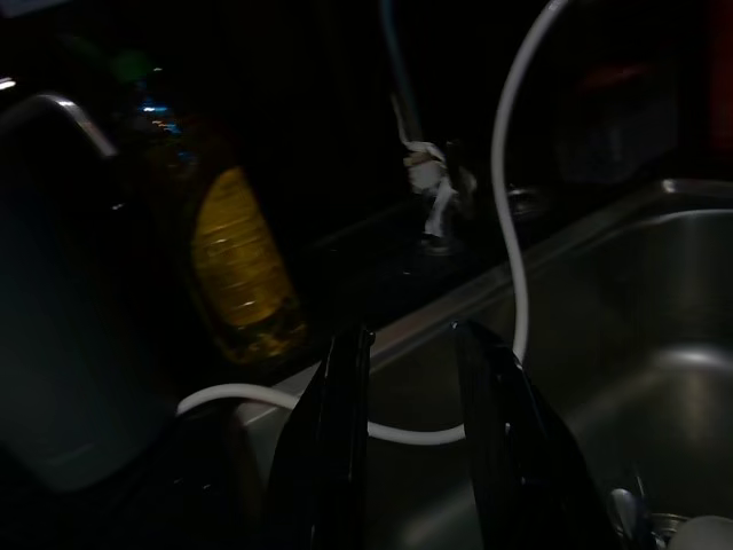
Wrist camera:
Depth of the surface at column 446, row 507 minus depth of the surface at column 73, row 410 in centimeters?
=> Roughly 13.8 cm.
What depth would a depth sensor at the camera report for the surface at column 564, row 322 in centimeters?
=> Roughly 48.9 cm.
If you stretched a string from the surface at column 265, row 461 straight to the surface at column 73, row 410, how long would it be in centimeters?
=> Roughly 13.8 cm.
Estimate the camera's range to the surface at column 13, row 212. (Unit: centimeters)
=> Roughly 28.1 cm.
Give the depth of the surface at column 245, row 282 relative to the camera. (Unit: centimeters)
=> Roughly 40.7 cm.
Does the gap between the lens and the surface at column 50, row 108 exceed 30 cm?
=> No.
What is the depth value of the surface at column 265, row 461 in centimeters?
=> Roughly 35.6 cm.
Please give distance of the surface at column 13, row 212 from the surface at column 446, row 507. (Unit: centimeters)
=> Roughly 42.9 cm.
